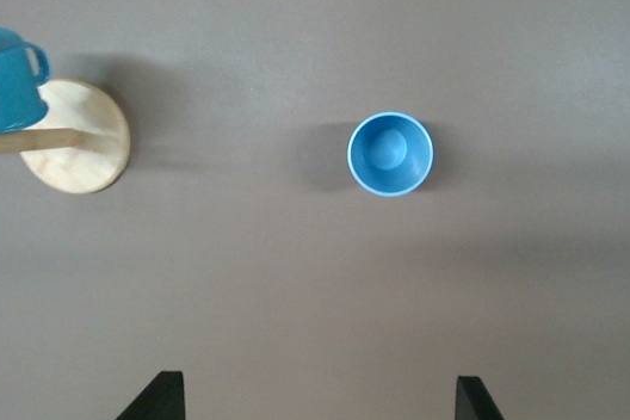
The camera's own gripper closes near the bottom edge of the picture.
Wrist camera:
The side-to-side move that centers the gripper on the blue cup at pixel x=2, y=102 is 29 centimeters left.
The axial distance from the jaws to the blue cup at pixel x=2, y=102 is 25 centimeters.
